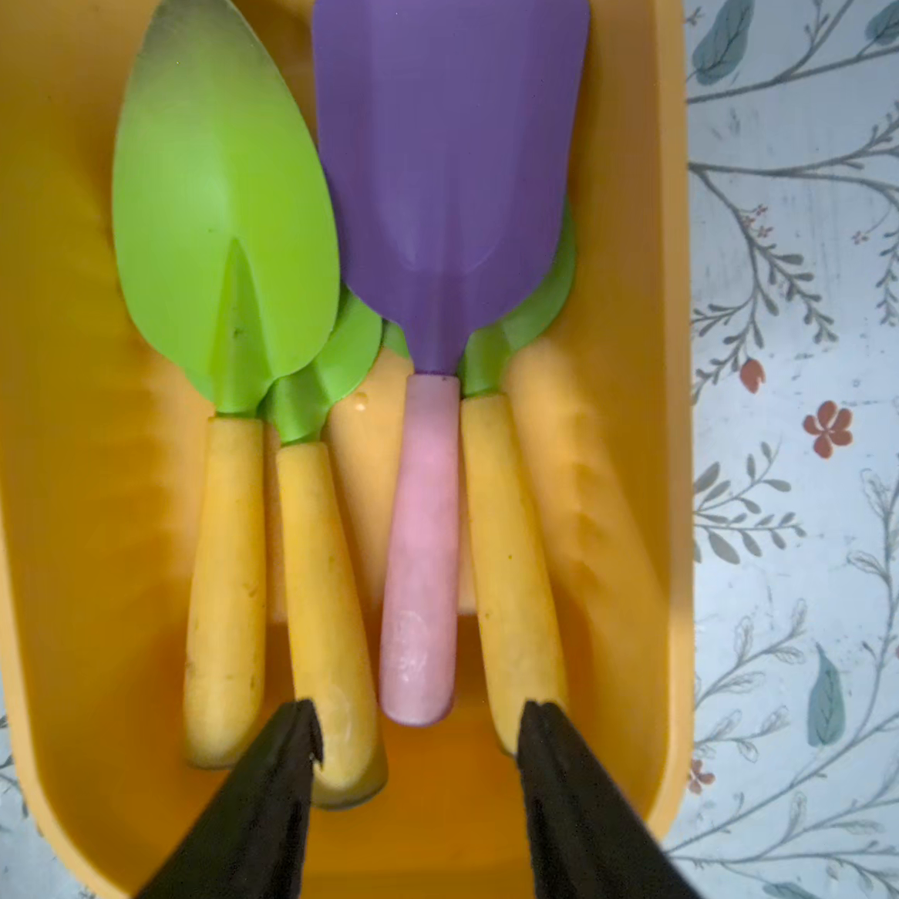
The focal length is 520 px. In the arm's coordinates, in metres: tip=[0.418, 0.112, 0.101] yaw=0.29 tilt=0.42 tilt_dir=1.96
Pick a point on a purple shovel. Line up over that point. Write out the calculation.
Purple shovel: at (443, 139)
Going straight down, the gripper lands at: (434, 602)
Error right in the image ≈ 0.001 m
Error up in the image ≈ 0.125 m
Image right, in the arm's axes = (cos(yaw), sin(yaw)) = (cos(0.29), sin(0.29)) = (0.958, 0.286)
Image up, in the arm's axes = (-sin(yaw), cos(yaw)) = (-0.286, 0.958)
Move = error right × image right + error up × image up = 0.001 × (0.958, 0.286) + 0.125 × (-0.286, 0.958) = (-0.035, 0.120) m
Goal = tip + move = (0.418, 0.112) + (-0.035, 0.120) = (0.383, 0.232) m
Distance to move = √((-0.035)² + 0.120²) = 0.125 m
Lined up to begin with (within 0.02 m)? 0.125 ≥ 0.02, so no
